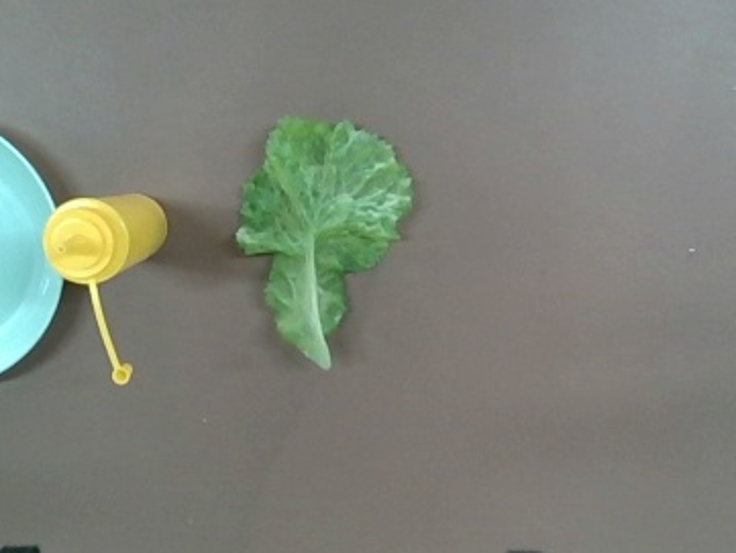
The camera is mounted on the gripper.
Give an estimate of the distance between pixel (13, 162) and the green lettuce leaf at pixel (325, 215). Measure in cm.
22 centimeters
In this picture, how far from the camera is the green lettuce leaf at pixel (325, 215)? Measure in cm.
55 centimeters
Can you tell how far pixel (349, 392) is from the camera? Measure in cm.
59 centimeters
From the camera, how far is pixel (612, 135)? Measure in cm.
57 centimeters
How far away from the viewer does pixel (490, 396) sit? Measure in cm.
60 centimeters
